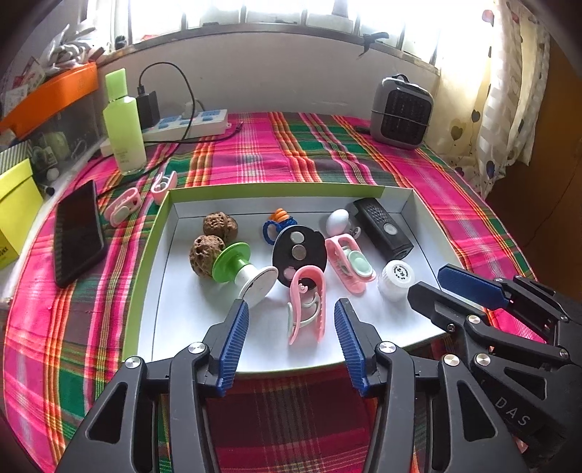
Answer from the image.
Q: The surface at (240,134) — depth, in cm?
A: 33.4
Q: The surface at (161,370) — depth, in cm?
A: 6.6
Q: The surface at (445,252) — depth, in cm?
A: 16.7
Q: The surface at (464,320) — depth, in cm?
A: 8.5
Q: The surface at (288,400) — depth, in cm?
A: 11.4
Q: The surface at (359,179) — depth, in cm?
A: 27.0
